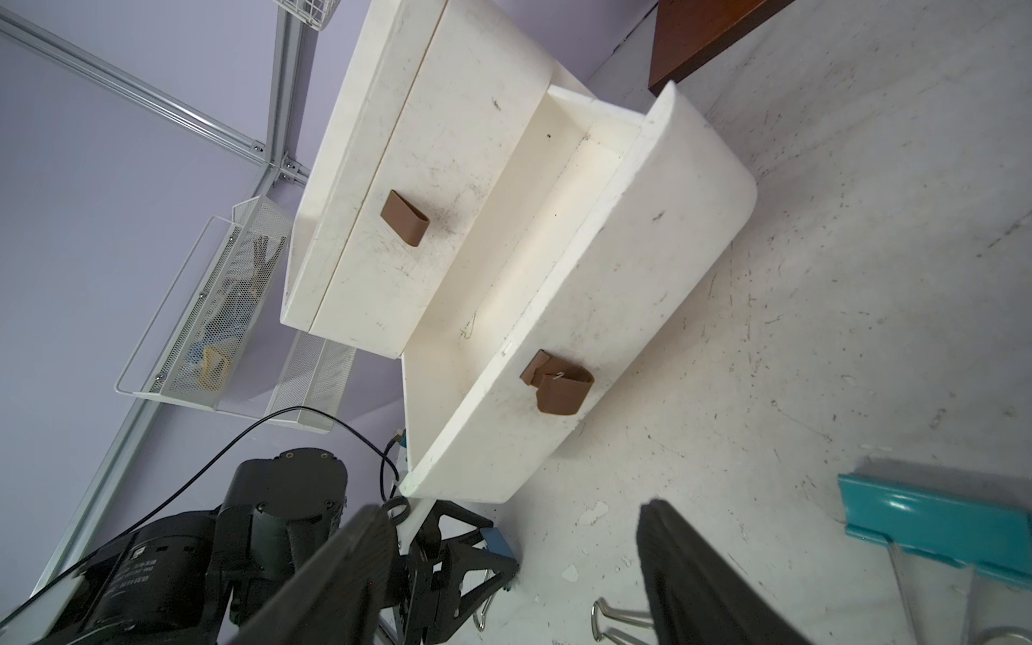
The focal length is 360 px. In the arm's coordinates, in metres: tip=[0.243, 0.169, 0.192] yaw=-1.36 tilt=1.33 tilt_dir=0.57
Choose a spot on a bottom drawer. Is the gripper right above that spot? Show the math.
Bottom drawer: pixel (621, 200)
Where the gripper would land: (815, 574)
Gap right in the picture ≈ 0.036 m, after correcting for the viewing angle (in raw pixels, the point is left of the landing spot)
Gap up in the picture ≈ 0.118 m
Picture right, in the arm's axes = (cos(yaw), sin(yaw)) = (cos(-1.36), sin(-1.36)) = (0.209, -0.978)
Picture up, in the arm's axes = (-sin(yaw), cos(yaw)) = (0.978, 0.209)
Move = gap right × picture right + gap up × picture up = 0.036 × (0.209, -0.978) + 0.118 × (0.978, 0.209) = (0.123, -0.011) m
Goal = tip + move = (0.243, 0.169) + (0.123, -0.011) = (0.366, 0.158) m
Distance to move = √(0.123² + (-0.011)²) = 0.123 m
Lined up (within 0.02 m)? 0.123 ≥ 0.02, so no
